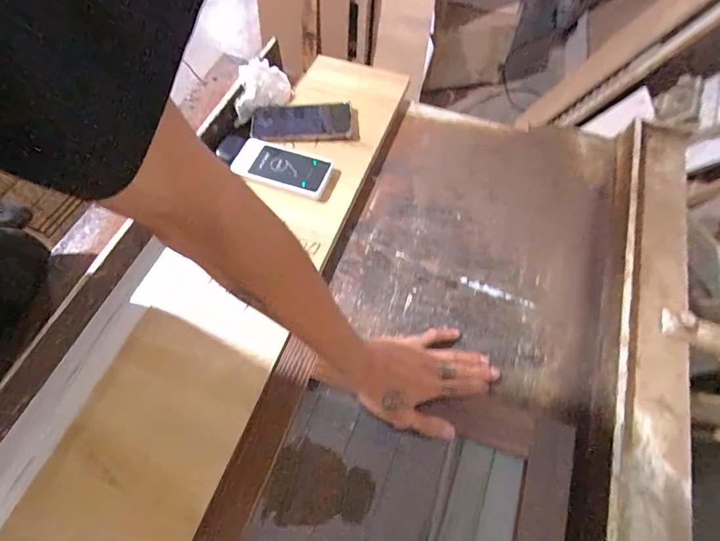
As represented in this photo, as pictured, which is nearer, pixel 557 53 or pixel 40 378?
pixel 40 378

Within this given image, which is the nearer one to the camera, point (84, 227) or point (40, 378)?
point (40, 378)

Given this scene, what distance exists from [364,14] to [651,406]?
1654mm

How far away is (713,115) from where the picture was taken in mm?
934

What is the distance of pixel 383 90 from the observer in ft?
2.346

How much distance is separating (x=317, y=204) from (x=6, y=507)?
499mm

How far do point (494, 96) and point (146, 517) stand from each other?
196.4 centimetres

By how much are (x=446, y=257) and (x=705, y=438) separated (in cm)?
41.1

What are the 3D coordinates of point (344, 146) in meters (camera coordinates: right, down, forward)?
(-0.026, -0.205, 0.650)

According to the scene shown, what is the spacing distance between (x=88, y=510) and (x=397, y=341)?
374 mm

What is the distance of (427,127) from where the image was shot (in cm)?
68.9

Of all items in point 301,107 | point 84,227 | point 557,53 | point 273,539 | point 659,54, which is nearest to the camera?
point 273,539

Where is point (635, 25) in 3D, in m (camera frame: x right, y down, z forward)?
(0.945, -0.837, 1.346)

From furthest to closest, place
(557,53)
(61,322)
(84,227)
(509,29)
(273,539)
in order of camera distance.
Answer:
(557,53) → (509,29) → (84,227) → (61,322) → (273,539)

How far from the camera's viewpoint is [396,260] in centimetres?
56.8

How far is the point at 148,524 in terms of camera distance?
0.403 meters

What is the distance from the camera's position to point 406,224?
0.601 m

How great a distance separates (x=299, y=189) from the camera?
589 mm

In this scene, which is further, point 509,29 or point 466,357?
point 509,29

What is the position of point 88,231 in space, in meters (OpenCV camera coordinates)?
(-0.407, -0.058, 0.588)

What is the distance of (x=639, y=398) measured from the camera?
17.69 inches

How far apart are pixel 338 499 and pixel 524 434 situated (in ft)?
0.738

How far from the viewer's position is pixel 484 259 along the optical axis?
567 mm
